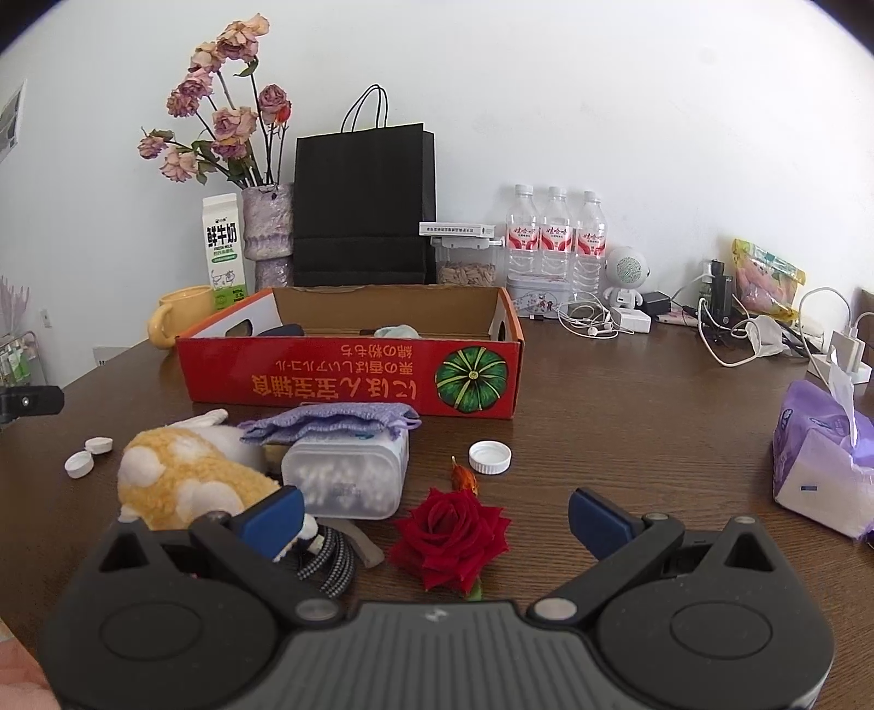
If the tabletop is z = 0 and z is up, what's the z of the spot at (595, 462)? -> roughly 0 in
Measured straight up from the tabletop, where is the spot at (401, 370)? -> roughly 2 in
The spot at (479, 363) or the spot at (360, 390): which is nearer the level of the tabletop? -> the spot at (360, 390)
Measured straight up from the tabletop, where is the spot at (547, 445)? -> roughly 0 in
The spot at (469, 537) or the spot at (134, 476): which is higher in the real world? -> the spot at (134, 476)
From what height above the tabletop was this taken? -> roughly 7 in
